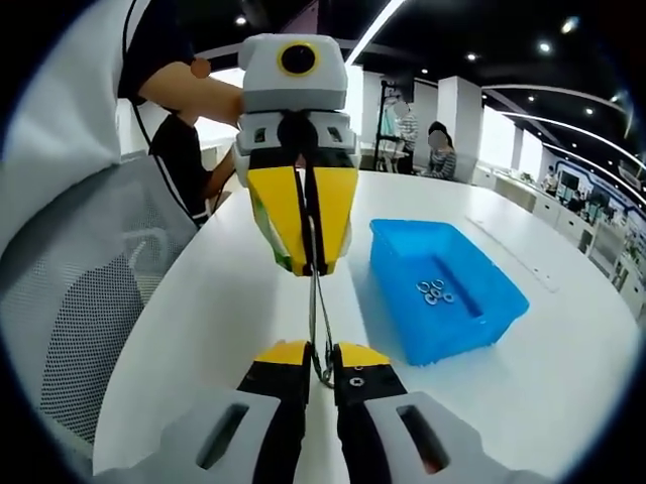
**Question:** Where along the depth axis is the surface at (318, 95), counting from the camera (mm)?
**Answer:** 126 mm

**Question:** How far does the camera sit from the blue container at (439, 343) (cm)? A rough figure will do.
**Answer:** 11 cm

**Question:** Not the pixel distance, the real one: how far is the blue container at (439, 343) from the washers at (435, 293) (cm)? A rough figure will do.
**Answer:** 11 cm

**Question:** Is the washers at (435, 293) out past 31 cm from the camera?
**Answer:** no

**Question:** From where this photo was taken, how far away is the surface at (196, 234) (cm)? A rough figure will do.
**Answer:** 31 cm

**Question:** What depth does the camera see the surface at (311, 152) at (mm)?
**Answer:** 104 mm

